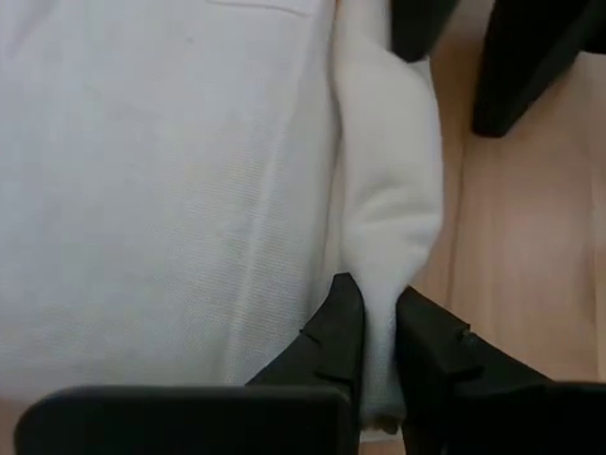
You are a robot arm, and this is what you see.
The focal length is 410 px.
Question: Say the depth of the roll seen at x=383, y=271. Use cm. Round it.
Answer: 9 cm

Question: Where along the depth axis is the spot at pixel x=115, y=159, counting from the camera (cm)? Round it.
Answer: 11 cm

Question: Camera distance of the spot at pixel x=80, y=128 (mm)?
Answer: 114 mm

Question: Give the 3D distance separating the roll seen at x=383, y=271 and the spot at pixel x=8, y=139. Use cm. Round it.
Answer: 10 cm

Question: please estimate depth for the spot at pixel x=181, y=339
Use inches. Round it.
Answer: 4 in

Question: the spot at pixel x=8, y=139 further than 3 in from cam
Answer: yes

